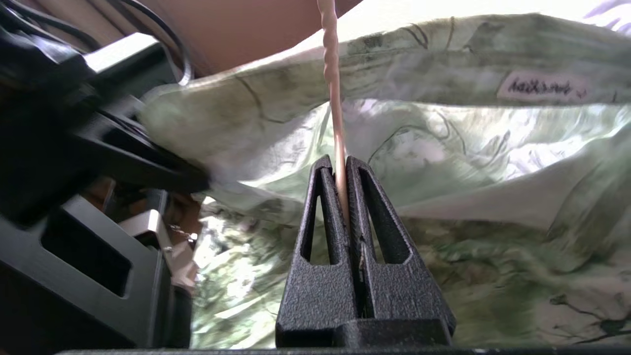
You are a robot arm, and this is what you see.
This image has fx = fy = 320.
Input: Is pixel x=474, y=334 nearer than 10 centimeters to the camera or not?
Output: nope
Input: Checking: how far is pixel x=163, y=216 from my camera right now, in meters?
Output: The depth is 0.63 meters.
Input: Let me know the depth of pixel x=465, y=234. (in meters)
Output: Roughly 0.28 meters.
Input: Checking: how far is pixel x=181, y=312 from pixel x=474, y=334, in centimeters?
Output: Roughly 50 centimeters.
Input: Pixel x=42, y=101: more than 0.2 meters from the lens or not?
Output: nope
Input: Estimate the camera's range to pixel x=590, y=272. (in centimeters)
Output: I'd estimate 22 centimeters.
